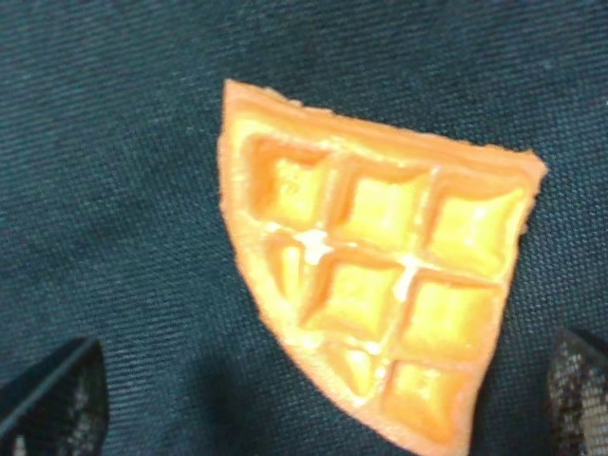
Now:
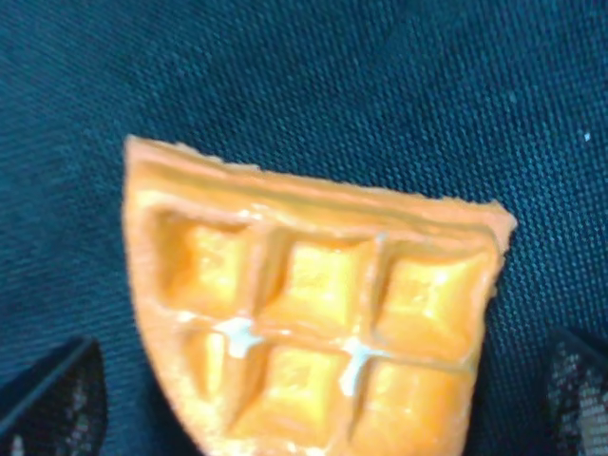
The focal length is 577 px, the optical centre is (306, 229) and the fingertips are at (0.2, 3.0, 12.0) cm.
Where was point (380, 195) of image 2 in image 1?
[433, 139]
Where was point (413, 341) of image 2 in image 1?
[456, 261]
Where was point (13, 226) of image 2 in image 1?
[113, 159]
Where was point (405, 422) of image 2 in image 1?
[444, 330]
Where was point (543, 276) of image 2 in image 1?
[565, 224]
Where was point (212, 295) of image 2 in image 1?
[291, 215]
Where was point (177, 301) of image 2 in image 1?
[264, 215]
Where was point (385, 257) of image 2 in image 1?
[437, 188]
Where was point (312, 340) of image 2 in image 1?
[373, 253]
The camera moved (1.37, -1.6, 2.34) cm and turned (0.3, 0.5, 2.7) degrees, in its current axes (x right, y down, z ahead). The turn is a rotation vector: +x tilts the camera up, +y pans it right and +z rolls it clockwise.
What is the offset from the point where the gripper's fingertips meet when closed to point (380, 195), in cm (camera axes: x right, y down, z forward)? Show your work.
Match in image 1: (433, 139)
Lens distortion: small
Corrected for the turn = (433, 139) rotated by (-0.3, -0.5, -2.7) degrees = (423, 137)
Disparity in y = 137 − 195 = -58 px
Pixels from centre = 137 − 229 = -92 px
Depth = (focal length × move down − pixels from centre × move ahead) / disparity = (577 × (-1.6) − (-92) × 2.34) / (-58) = (-923.2 − (-215.28)) / (-58) = -707.92 / (-58) = 12.2 cm
Right of the camera = (x − centre x) × depth / focal length = (380 − 306) × 12.2 / 577 = 1.6 cm
Down from the camera = (y − centre y) × depth / focal length = (195 − 229) × 12.2 / 577 = -0.7 cm
From the fingertips = (right, down, depth) − fingertips = (1.6, -0.7, 12.2) − (0.2, 3.0, 12.0) = (1.4, -3.7, 0.2) cm
Between the fingers? no
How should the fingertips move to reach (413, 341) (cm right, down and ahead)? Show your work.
Match in image 1: (456, 261)
Lens distortion: small
Corrected for the turn = (456, 261) rotated by (-0.3, -0.5, -2.7) degrees = (452, 257)
Disparity in y = 257 − 341 = -84 px
Pixels from centre = 257 − 229 = 28 px
Depth = (focal length × move down − pixels from centre × move ahead) / disparity = (577 × (-1.6) − 28 × 2.34) / (-84) = (-923.2 − 65.52) / (-84) = -988.72 / (-84) = 11.8 cm
Right of the camera = (x − centre x) × depth / focal length = (413 − 306) × 11.8 / 577 = 2.2 cm
Down from the camera = (y − centre y) × depth / focal length = (341 − 229) × 11.8 / 577 = 2.3 cm
From the fingertips = (right, down, depth) − fingertips = (2.2, 2.3, 11.8) − (0.2, 3.0, 12.0) = (2.0, -0.7, -0.2) cm
Between the fingers? yes
